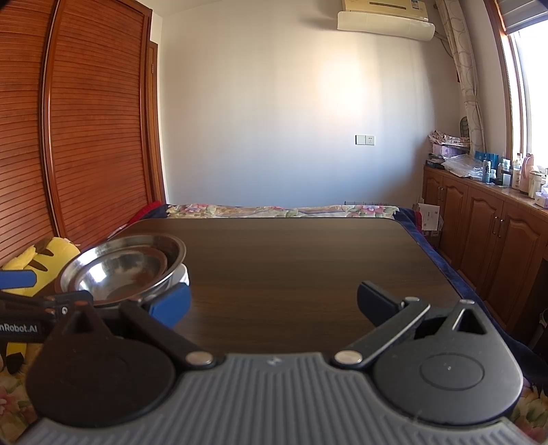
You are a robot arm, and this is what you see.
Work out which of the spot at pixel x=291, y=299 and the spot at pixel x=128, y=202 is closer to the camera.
The spot at pixel x=291, y=299

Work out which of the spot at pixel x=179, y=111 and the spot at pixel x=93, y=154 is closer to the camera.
The spot at pixel x=93, y=154

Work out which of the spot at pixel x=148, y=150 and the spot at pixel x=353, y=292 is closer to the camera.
The spot at pixel x=353, y=292

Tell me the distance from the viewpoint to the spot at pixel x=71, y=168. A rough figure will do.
78 centimetres

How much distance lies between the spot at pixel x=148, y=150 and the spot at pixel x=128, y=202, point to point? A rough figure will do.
34 centimetres

